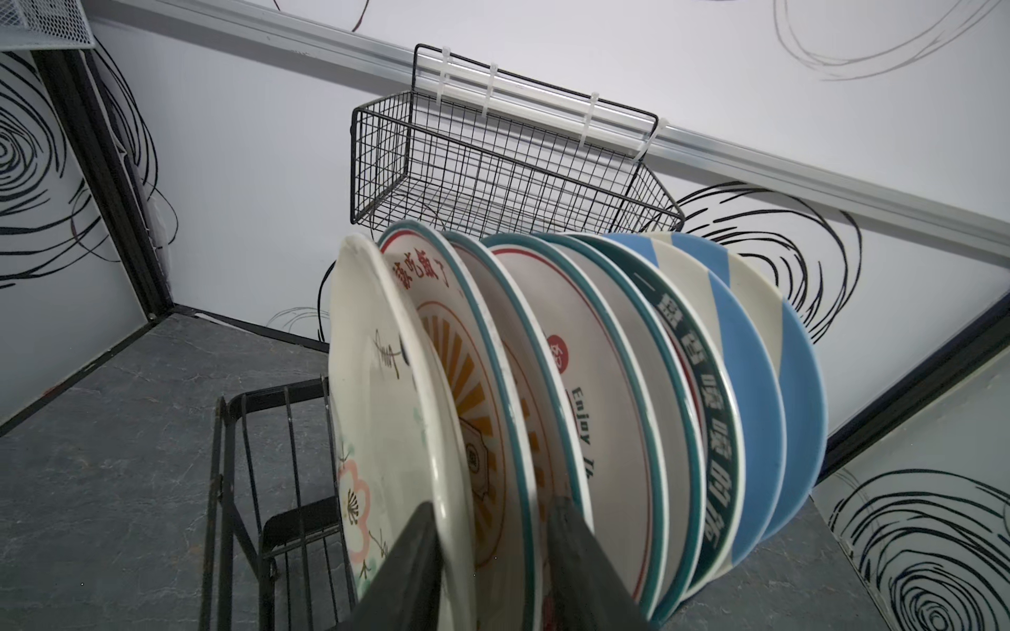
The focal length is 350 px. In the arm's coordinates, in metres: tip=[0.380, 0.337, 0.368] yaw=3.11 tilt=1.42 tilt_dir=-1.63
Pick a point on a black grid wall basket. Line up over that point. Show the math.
Black grid wall basket: pixel (457, 165)
Spot straight below the gripper: (489, 516)
Error right in the image ≈ -0.035 m
Error up in the image ≈ 0.400 m
Image right, in the arm's axes = (cos(yaw), sin(yaw)) = (cos(3.11), sin(3.11)) = (-1.000, 0.032)
Image up, in the arm's axes = (-sin(yaw), cos(yaw)) = (-0.032, -1.000)
Move = error right × image right + error up × image up = -0.035 × (-1.000, 0.032) + 0.400 × (-0.032, -1.000) = (0.022, -0.401) m
New position = tip + move = (0.380, 0.337) + (0.022, -0.401) = (0.402, -0.064) m
Distance to move = √(0.022² + (-0.401)²) = 0.402 m
Already lined up (within 0.02 m)? 0.402 ≥ 0.02, so no
